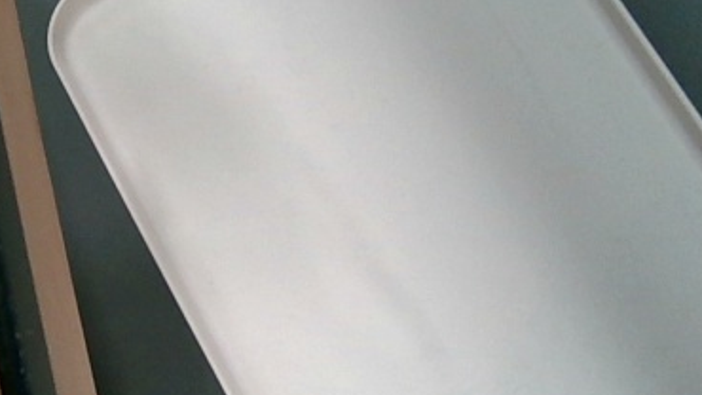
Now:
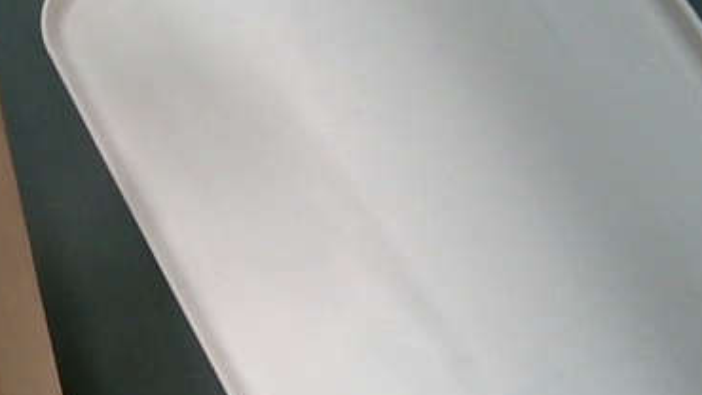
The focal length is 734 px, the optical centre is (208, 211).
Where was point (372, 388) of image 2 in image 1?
[356, 378]
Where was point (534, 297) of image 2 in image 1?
[503, 293]
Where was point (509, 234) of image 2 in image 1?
[480, 236]
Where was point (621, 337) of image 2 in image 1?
[581, 328]
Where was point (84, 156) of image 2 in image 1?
[86, 164]
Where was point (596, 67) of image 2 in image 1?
[558, 84]
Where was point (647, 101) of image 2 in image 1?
[603, 116]
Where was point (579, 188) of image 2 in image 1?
[543, 194]
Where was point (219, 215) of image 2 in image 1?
[214, 219]
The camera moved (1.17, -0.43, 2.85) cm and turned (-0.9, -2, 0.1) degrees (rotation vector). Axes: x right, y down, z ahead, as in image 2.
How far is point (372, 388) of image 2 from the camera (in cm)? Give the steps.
In image 1: (356, 378)
Lens distortion: small
Without the rotation = (356, 378) rotated by (0.9, 2, -0.1) degrees = (383, 367)
Parallax in y = 367 - 388 = -21 px
Pixels from centre = 367 - 211 = 156 px
Depth = (focal length × move down - pixels from centre × move ahead) / parallax = (734 × (-0.43) - 156 × 2.85) / (-21) = (-315.62 - 444.6) / (-21) = -760.22 / (-21) = 36.2 cm
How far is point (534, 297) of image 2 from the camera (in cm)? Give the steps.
In image 1: (503, 293)
Lens distortion: small
Without the rotation = (503, 293) rotated by (0.9, 2, -0.1) degrees = (533, 282)
Parallax in y = 282 - 297 = -15 px
Pixels from centre = 282 - 211 = 71 px
Depth = (focal length × move down - pixels from centre × move ahead) / parallax = (734 × (-0.43) - 71 × 2.85) / (-15) = (-315.62 - 202.35) / (-15) = -517.97 / (-15) = 34.5 cm
